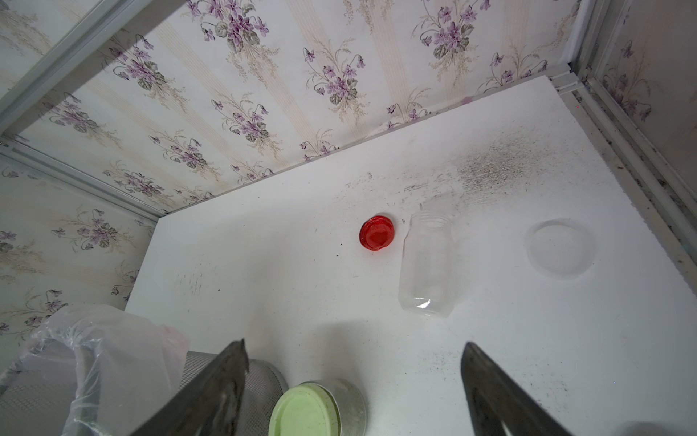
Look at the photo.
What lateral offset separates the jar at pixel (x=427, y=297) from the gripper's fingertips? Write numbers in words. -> Eleven centimetres right
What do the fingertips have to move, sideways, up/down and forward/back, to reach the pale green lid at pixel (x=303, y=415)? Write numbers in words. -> Five centimetres left, twenty-two centimetres down and nine centimetres forward
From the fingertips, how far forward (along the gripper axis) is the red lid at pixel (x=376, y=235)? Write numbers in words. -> Thirty-two centimetres
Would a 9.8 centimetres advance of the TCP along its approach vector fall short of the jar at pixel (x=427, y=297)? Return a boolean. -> True
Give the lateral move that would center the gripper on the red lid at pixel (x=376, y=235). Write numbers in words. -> Four centimetres right
